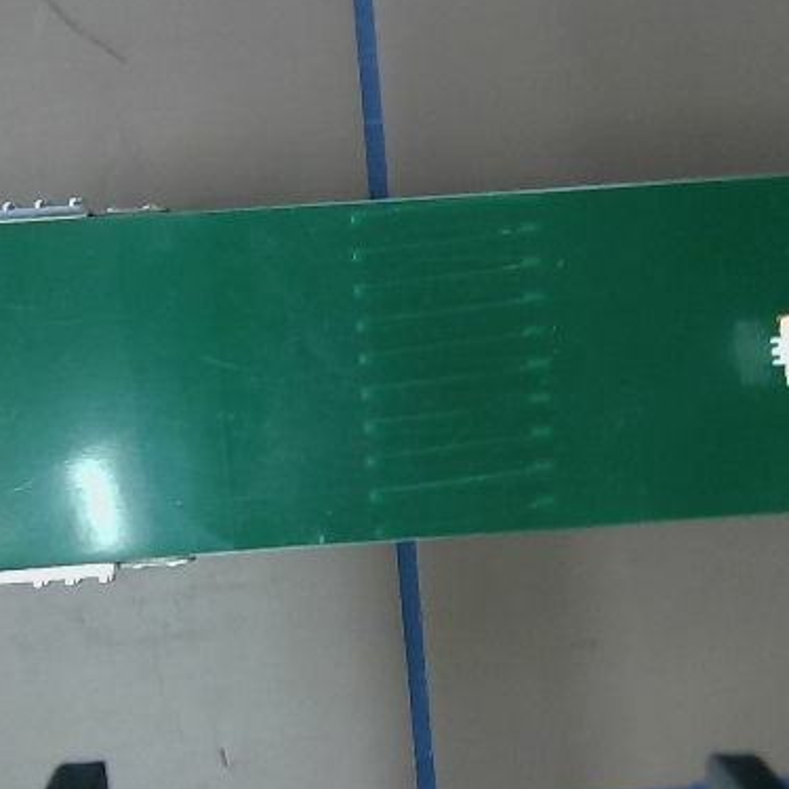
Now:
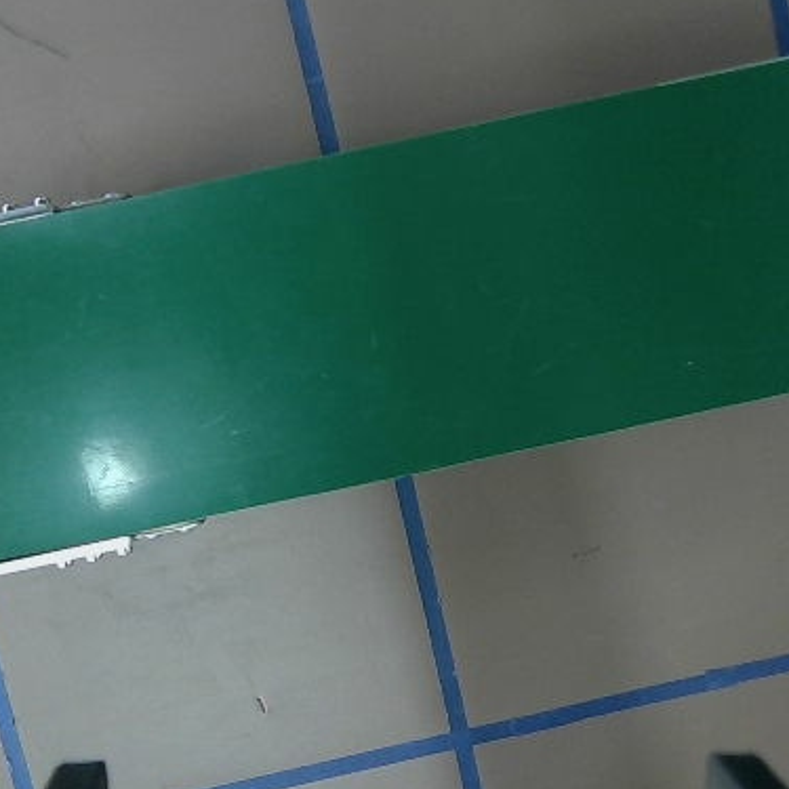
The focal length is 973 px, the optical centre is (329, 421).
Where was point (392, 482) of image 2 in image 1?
[393, 545]
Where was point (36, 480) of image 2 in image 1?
[26, 492]
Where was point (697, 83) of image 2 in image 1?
[768, 179]
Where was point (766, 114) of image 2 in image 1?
out of view
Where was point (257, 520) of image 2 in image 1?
[248, 564]
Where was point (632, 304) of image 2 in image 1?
[672, 395]
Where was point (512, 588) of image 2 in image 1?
[502, 670]
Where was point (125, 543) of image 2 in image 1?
[108, 571]
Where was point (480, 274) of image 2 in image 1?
[520, 343]
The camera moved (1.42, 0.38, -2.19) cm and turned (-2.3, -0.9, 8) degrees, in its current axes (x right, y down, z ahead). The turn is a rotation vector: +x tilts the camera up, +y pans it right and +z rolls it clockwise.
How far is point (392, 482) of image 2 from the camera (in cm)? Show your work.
Same point in image 1: (393, 545)
Lens distortion: small
With the camera's turn undone = (393, 545) rotated by (2.3, 0.9, -8) degrees = (422, 495)
Disparity in x = 422 - 392 = 30 px
Pixels from centre = 422 - 329 = 93 px
Depth = (focal length × move right - pixels from centre × move ahead) / disparity = (973 × 1.42 - 93 × (-2.19)) / 30 = (1381.66 - (-203.67)) / 30 = 1585.33 / 30 = 52.8 cm
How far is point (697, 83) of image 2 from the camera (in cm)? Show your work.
Same point in image 1: (768, 179)
Lens distortion: small
With the camera's turn undone = (768, 179) rotated by (2.3, 0.9, -8) degrees = (750, 74)
Disparity in x = 750 - 697 = 53 px
Pixels from centre = 750 - 329 = 421 px
Depth = (focal length × move right - pixels from centre × move ahead) / disparity = (973 × 1.42 - 421 × (-2.19)) / 53 = (1381.66 - (-921.99)) / 53 = 2303.65 / 53 = 43.5 cm
